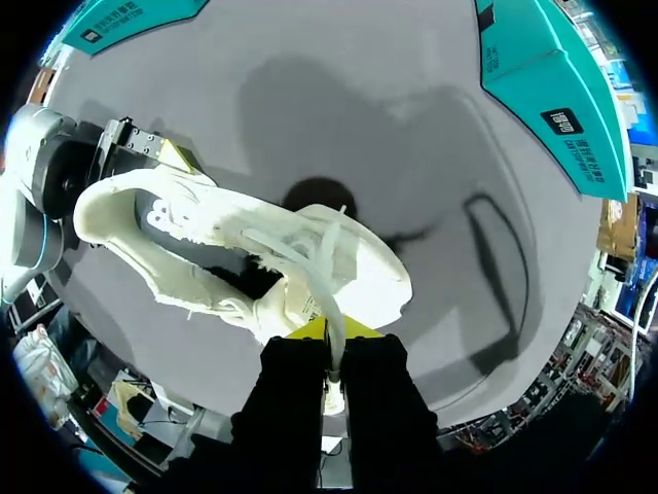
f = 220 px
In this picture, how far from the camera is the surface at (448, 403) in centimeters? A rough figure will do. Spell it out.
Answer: Twenty-nine centimetres
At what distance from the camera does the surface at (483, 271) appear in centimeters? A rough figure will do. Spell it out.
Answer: Twenty-three centimetres
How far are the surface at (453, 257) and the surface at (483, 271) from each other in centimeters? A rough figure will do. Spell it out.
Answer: Six centimetres
